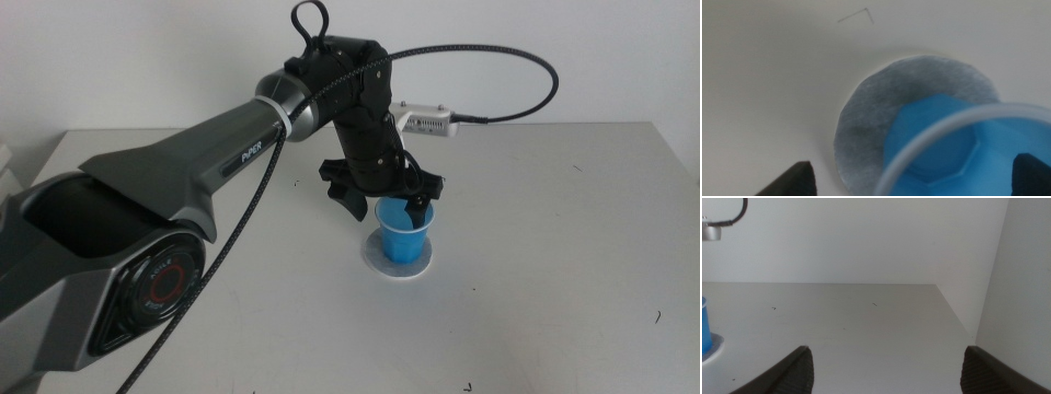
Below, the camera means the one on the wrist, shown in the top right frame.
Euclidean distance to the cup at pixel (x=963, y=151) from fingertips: 74mm.
